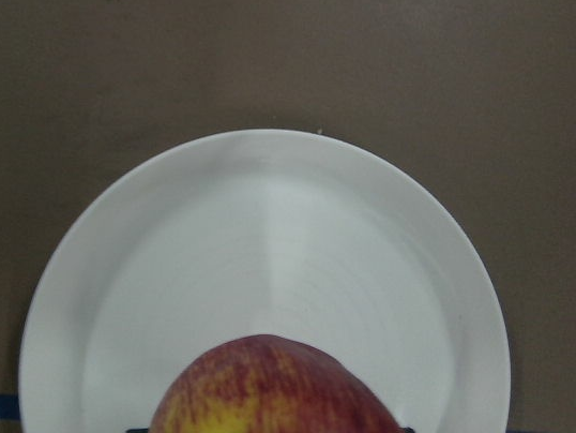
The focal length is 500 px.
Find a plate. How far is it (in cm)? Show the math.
Pixel: (293, 235)
Edges: (41, 281), (489, 281)
Size in the image = 489 - 41 = 448 px
True size ≈ 17.3 cm
Distance from the camera = focal length * true size / size in the image = 500 * 17.3 / 448 = 19.3 cm
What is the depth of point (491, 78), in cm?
22.0
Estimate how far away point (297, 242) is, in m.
0.205
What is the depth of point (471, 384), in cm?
19.9
